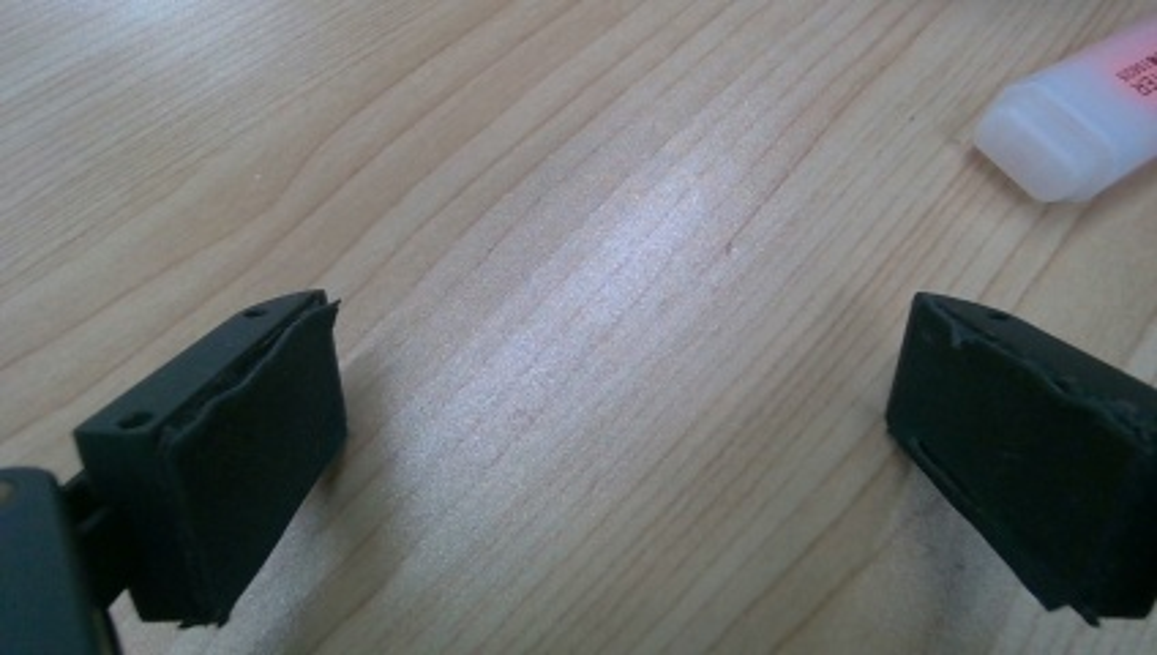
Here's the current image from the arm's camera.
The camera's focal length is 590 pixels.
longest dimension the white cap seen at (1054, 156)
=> 2.4cm
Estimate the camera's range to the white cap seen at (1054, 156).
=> 10.7cm
